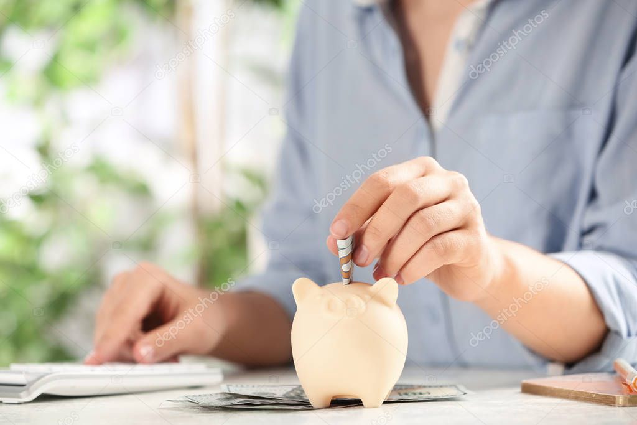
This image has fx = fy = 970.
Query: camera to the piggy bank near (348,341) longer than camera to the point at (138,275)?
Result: No
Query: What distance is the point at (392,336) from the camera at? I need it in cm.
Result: 76 centimetres
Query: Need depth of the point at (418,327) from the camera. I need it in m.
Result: 1.10 metres
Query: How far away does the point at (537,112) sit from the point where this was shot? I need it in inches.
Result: 40 inches
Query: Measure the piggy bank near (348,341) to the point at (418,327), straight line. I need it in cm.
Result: 37 centimetres
